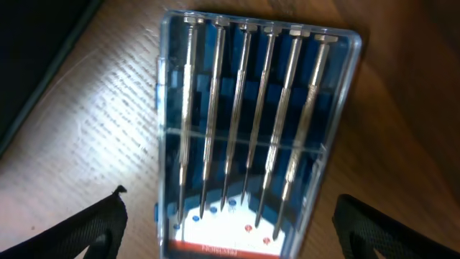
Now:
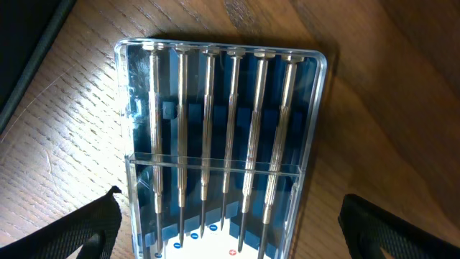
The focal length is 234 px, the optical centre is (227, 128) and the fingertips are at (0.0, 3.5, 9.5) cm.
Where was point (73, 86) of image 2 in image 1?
[110, 57]
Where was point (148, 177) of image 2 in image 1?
[175, 148]
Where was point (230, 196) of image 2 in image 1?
[253, 171]
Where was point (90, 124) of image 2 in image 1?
[123, 95]
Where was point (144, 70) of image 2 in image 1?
[182, 43]
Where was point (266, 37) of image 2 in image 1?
[299, 19]
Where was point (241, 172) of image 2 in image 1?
[266, 146]
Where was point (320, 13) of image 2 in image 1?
out of view
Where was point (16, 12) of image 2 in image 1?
out of view
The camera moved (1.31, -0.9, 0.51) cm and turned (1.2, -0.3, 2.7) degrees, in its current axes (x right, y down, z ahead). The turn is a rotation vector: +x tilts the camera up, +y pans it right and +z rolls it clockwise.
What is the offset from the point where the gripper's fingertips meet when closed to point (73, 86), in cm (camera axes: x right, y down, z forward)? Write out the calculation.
Same point in image 1: (110, 57)
Lens distortion: small
Corrected for the turn = (110, 57) rotated by (-1.2, 0.3, -2.7) degrees = (109, 68)
Disparity in x = 109 − 73 = 36 px
Pixels from centre = 109 − 227 = -118 px
Depth = (focal length × move right − pixels from centre × move ahead) / disparity = (234 × 1.31 − (-118) × 0.51) / 36 = (306.54 − (-60.18)) / 36 = 366.72 / 36 = 10.2 cm
Right of the camera = (x − centre x) × depth / focal length = (73 − 227) × 10.2 / 234 = -6.7 cm
Down from the camera = (y − centre y) × depth / focal length = (86 − 128) × 10.2 / 234 = -1.8 cm
From the fingertips = (right, down, depth) − fingertips = (-6.7, -1.8, 10.2) − (0.0, 3.5, 9.5) = (-6.7, -5.3, 0.7) cm
Between the fingers? no
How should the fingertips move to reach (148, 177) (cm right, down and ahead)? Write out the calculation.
Same point in image 1: (175, 148)
Lens distortion: small
Corrected for the turn = (175, 148) rotated by (-1.2, 0.3, -2.7) degrees = (177, 155)
Disparity in x = 177 − 148 = 29 px
Pixels from centre = 177 − 227 = -50 px
Depth = (focal length × move right − pixels from centre × move ahead) / disparity = (234 × 1.31 − (-50) × 0.51) / 29 = (306.54 − (-25.5)) / 29 = 332.04 / 29 = 11.4 cm
Right of the camera = (x − centre x) × depth / focal length = (148 − 227) × 11.4 / 234 = -3.8 cm
Down from the camera = (y − centre y) × depth / focal length = (177 − 128) × 11.4 / 234 = 2.4 cm
From the fingertips = (right, down, depth) − fingertips = (-3.8, 2.4, 11.4) − (0.0, 3.5, 9.5) = (-3.8, -1.1, 1.9) cm
Between the fingers? no
